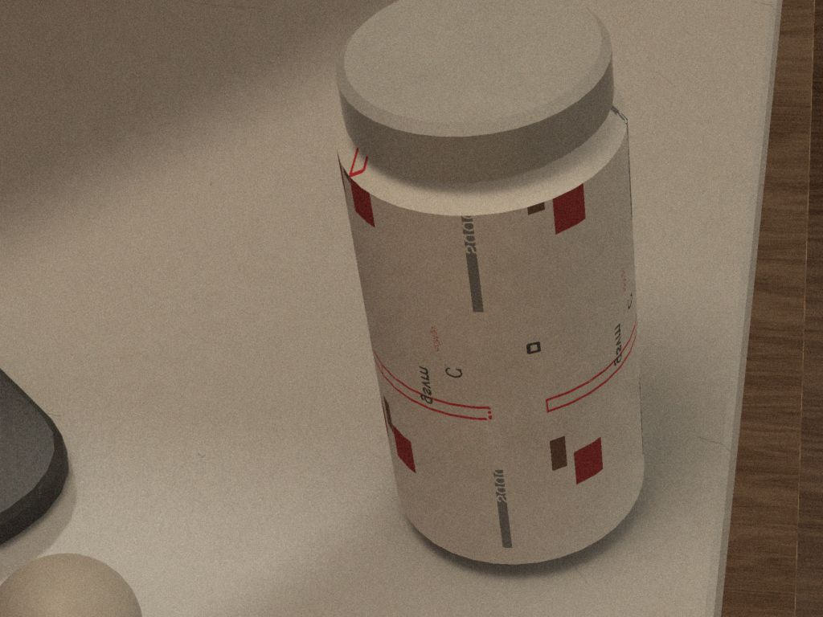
Q: Tell me the depth offset from pixel x=507, y=112 to pixel x=382, y=448. In inches, please. Round it.
A: 5 in
Q: Looking at this photo, what's the depth of the jar seen at x=497, y=269? In inches, please. Round it.
A: 15 in
Q: the depth at pixel x=452, y=345? In inches, please. Round it.
A: 15 in
